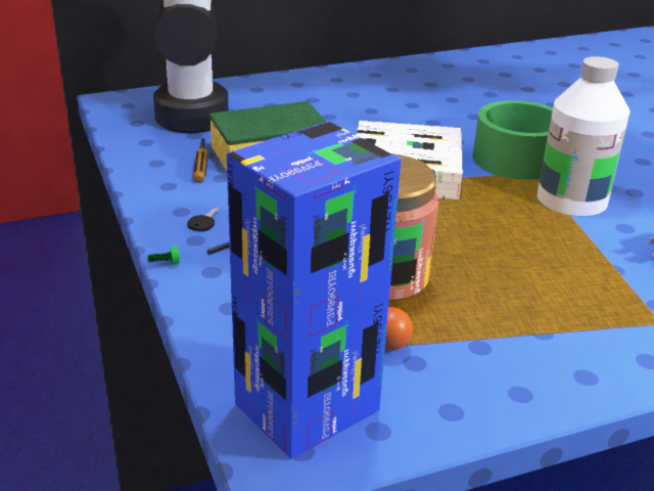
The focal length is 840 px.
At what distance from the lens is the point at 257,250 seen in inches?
18.93

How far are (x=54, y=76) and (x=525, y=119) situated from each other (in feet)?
5.022

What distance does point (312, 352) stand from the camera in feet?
1.634

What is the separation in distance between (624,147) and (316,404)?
1.876 ft

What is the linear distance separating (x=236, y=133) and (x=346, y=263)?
40.3 centimetres

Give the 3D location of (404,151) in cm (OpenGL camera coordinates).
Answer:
(7.7, 9.3, -84.6)

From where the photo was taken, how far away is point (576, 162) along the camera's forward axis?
0.782 m

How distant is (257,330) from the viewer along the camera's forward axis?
0.513 metres

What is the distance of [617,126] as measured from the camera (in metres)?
0.765

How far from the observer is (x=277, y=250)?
18.23 inches

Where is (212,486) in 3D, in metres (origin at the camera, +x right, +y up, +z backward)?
(-0.208, -0.435, -1.518)

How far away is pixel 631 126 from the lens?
99.1cm

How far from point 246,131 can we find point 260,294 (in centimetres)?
39.3

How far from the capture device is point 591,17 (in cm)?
132.9

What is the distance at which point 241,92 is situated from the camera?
3.443ft

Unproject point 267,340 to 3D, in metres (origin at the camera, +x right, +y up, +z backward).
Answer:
(-0.036, -0.057, -0.506)

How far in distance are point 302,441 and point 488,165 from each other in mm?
441
